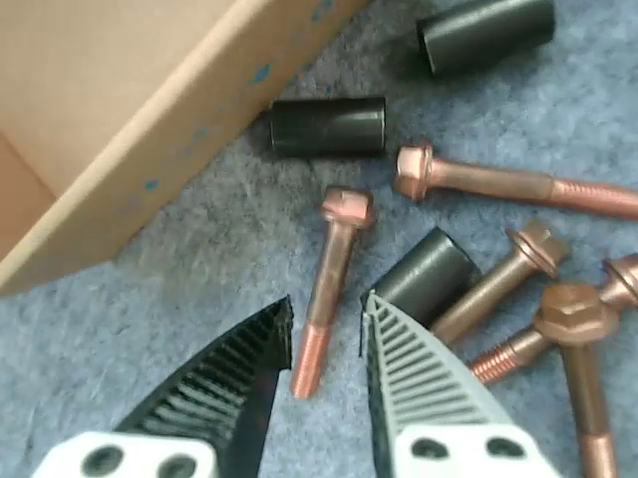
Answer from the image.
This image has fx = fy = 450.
1. Determine whether the cardboard box at <150, 129> is positioned farther from the camera than the copper bolt at <329, 269>.
No.
2. camera to the surface at <477, 371> distance pls
Answer in millimeters. Roughly is fine.
146 millimeters.
3. Say the depth of the surface at <357, 289>. Answer in millimeters. Roughly is fine.
158 millimeters.
4. How far is the surface at <424, 455> from me, looking through this camera (millimeters)? Roughly is fine.
76 millimeters.
5. Is the surface at <151, 235> more distant from the camera than 96 millimeters?
Yes.
6. How far is the copper bolt at <329, 269> located from the cardboard box at <150, 129> (millimeters)? Roughly is fine.
68 millimeters.
